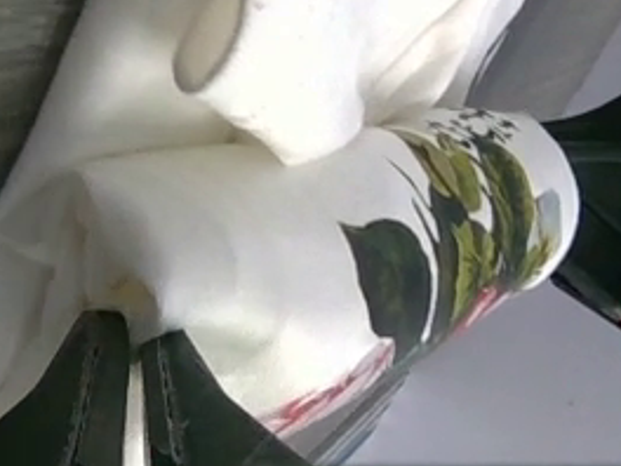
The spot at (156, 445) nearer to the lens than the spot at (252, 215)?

Yes

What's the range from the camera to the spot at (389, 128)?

9 inches

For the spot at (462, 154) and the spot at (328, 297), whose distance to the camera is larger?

The spot at (462, 154)

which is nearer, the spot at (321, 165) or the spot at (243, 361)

The spot at (243, 361)

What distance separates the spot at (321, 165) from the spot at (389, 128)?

2 inches

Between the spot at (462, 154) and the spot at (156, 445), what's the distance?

7 inches

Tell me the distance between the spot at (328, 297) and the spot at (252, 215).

1 inch

